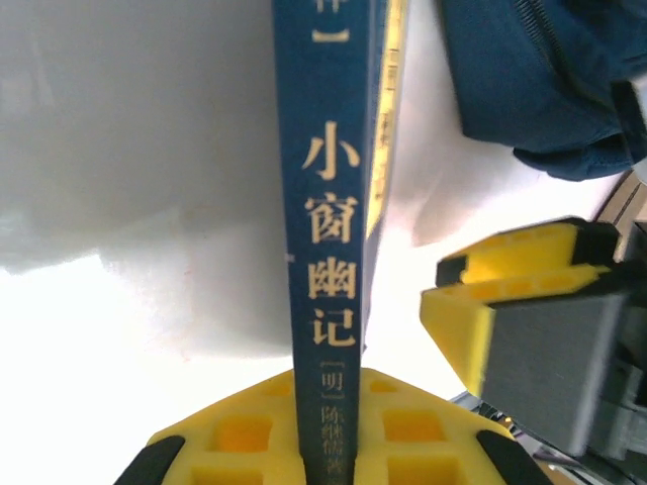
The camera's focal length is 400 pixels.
Q: What depth would a depth sensor at the camera report for the spot at pixel (351, 210)? Report lengths in mm.
A: 45 mm.
Q: Depth of the navy book @ (324, 202) from the viewer? Report lengths in mm.
A: 45 mm.
Q: Depth reading at the spot at pixel (459, 298)? Report lengths in mm.
A: 144 mm.
Q: How far away does the spot at pixel (545, 356) sit from the point where this was shot? Report lengths in mm.
A: 125 mm.
